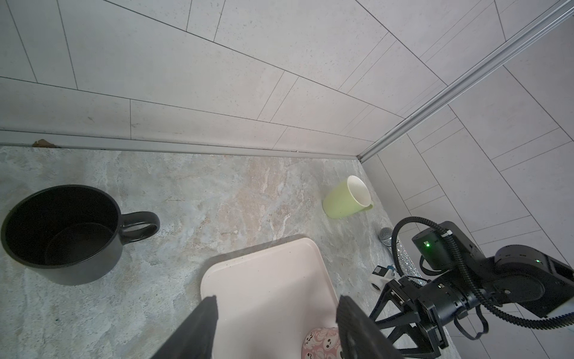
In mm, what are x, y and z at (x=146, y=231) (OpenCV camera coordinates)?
(-184, 56, 280)

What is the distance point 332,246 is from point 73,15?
1.838ft

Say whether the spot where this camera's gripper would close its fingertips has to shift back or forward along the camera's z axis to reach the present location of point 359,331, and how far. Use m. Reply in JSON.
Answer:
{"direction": "back", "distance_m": 0.025}

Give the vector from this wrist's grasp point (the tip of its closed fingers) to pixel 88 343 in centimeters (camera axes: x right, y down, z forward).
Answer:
(-21.7, 11.4, 13.2)

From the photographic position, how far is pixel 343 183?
0.498 metres

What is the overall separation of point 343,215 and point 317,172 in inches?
5.82

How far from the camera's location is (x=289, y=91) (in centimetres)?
42.4

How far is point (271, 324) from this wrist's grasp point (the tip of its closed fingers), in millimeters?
300

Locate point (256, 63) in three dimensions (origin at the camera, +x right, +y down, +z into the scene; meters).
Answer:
(-0.038, -0.202, 0.345)

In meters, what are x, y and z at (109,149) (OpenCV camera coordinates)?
(-0.281, -0.061, 0.332)

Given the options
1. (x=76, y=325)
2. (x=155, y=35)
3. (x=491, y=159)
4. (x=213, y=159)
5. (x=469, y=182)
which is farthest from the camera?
(x=469, y=182)

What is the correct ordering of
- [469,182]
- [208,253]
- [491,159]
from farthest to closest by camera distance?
[469,182], [491,159], [208,253]

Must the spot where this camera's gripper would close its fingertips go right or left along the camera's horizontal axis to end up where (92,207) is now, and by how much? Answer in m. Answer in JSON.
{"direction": "left", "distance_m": 0.226}

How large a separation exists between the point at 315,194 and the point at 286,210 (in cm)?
12.2

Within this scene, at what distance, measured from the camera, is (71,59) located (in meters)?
0.251

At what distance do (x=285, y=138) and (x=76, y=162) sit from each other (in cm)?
42.6

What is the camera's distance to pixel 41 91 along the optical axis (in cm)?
26.7

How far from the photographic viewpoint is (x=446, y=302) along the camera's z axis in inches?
12.75

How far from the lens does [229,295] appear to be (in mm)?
327

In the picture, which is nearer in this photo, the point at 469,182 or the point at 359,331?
the point at 359,331

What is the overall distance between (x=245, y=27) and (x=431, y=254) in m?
0.467

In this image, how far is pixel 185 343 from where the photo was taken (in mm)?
63

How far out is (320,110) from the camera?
1.667ft

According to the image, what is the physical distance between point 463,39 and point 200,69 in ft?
1.869

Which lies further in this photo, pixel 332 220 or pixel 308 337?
pixel 332 220

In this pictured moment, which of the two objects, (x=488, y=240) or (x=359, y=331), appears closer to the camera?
(x=359, y=331)

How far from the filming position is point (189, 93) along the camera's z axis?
0.346 meters
